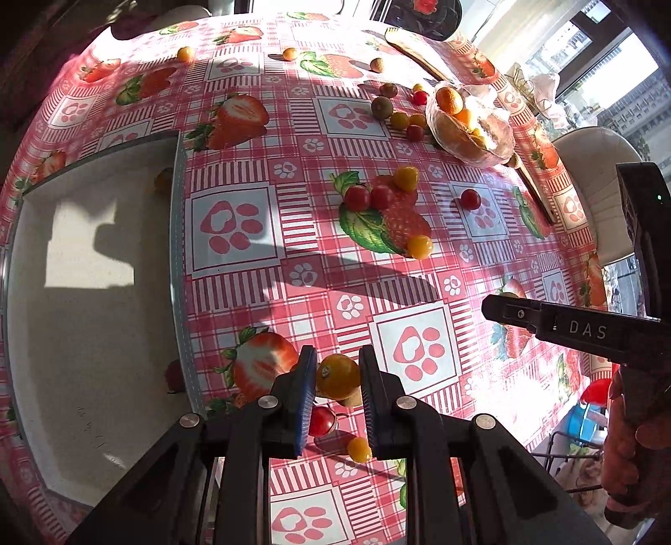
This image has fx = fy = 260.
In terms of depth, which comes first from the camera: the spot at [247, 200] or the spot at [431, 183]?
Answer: spot at [247, 200]
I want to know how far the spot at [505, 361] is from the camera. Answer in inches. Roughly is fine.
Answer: 9
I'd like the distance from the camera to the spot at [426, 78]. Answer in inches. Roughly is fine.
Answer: 12
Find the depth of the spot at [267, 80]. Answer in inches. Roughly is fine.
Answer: 9
